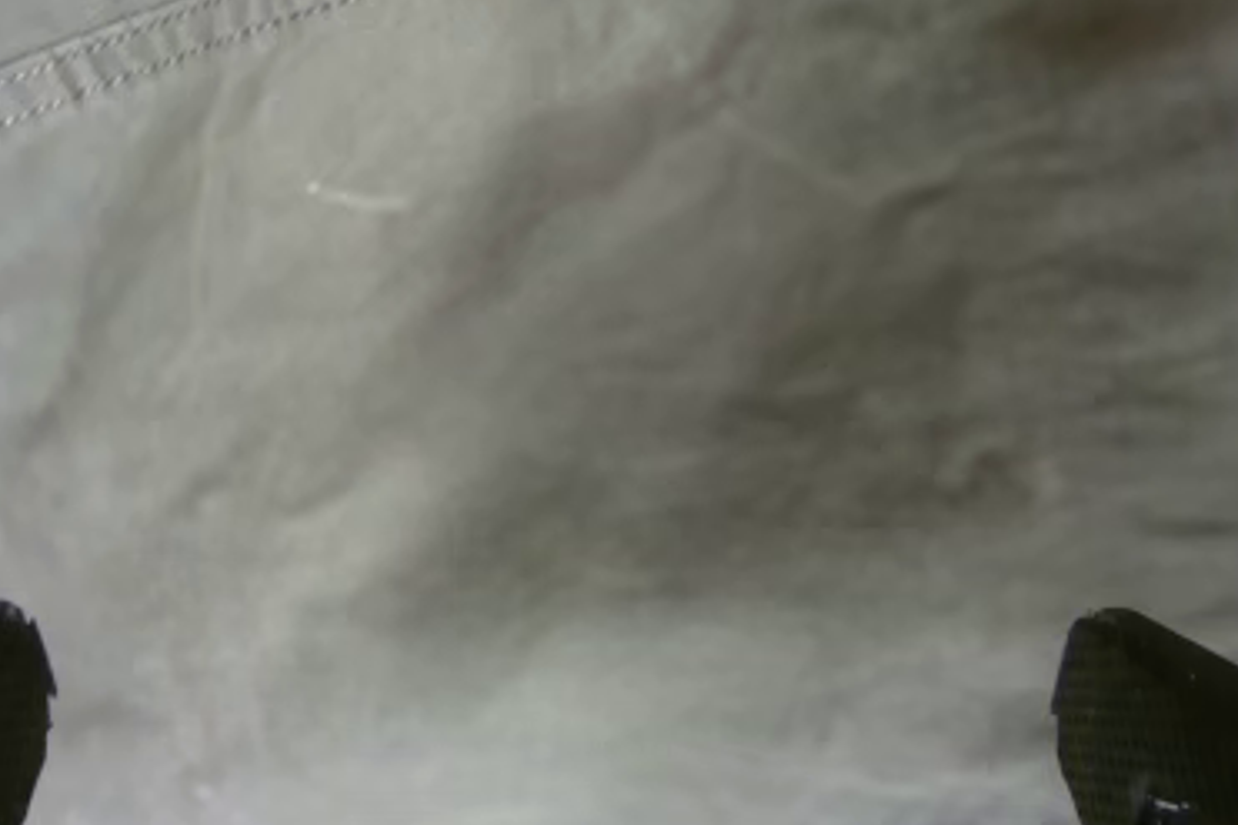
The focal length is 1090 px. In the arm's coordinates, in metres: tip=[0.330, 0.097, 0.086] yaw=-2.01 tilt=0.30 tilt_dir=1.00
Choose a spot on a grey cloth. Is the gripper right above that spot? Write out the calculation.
Grey cloth: at (852, 238)
Spot straight below the gripper: (724, 272)
Error right in the image ≈ 0.019 m
Error up in the image ≈ 0.008 m
Image right, in the arm's axes = (cos(yaw), sin(yaw)) = (cos(-2.01), sin(-2.01)) = (-0.425, -0.905)
Image up, in the arm's axes = (-sin(yaw), cos(yaw)) = (0.905, -0.425)
Move = error right · image right + error up · image up = 0.019 · (-0.425, -0.905) + 0.008 · (0.905, -0.425) = (-0.001, -0.021) m
Target = tip + move = (0.330, 0.097) + (-0.001, -0.021) = (0.329, 0.076) m
Length of the move = √((-0.001)² + (-0.021)²) = 0.021 m
Lined up (within 0.02 m)? 0.021 ≥ 0.02, so no
